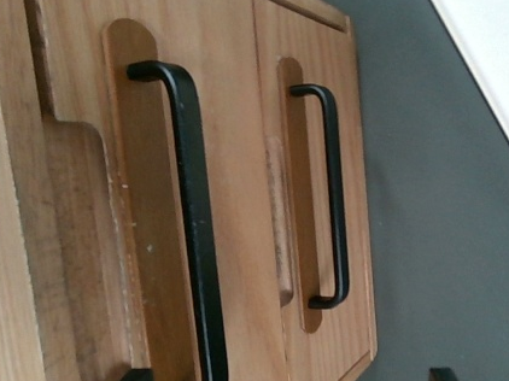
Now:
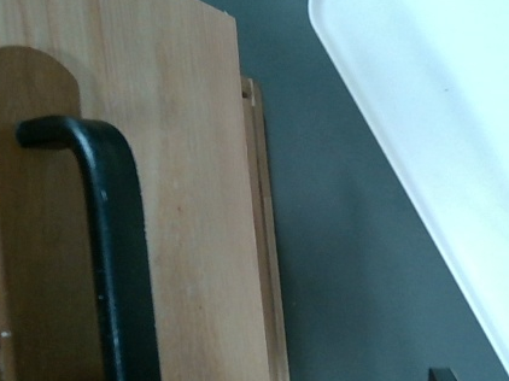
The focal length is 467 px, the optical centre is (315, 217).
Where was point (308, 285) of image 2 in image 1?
[395, 206]
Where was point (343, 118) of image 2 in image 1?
[437, 53]
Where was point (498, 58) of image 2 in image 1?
out of view
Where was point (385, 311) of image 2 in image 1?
[469, 227]
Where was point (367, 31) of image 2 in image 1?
out of view
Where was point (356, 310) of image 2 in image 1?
[441, 227]
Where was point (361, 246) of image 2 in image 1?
[449, 170]
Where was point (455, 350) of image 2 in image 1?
out of view
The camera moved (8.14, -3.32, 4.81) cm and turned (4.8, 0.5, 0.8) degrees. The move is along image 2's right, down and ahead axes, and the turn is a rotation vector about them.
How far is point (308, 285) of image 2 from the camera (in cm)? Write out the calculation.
Same point in image 1: (395, 206)
Lens distortion: small
Corrected for the turn = (395, 206) rotated by (-4.8, -0.5, -0.8) degrees = (391, 244)
Shift in x = 391 − 308 = 83 px
Pixels from centre = 391 − 315 = 76 px
Depth = (focal length × move right − pixels from centre × move ahead) / shift = (467 × 8.14 − 76 × 4.81) / 83 = (3801.38 − 365.56) / 83 = 3435.82 / 83 = 41.4 cm
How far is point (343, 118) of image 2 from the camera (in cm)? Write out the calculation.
Same point in image 1: (437, 53)
Lens distortion: small
Corrected for the turn = (437, 53) rotated by (-4.8, -0.5, -0.8) degrees = (428, 94)
Shift in x = 428 − 343 = 85 px
Pixels from centre = 428 − 315 = 113 px
Depth = (focal length × move right − pixels from centre × move ahead) / shift = (467 × 8.14 − 113 × 4.81) / 85 = (3801.38 − 543.53) / 85 = 3257.85 / 85 = 38.3 cm
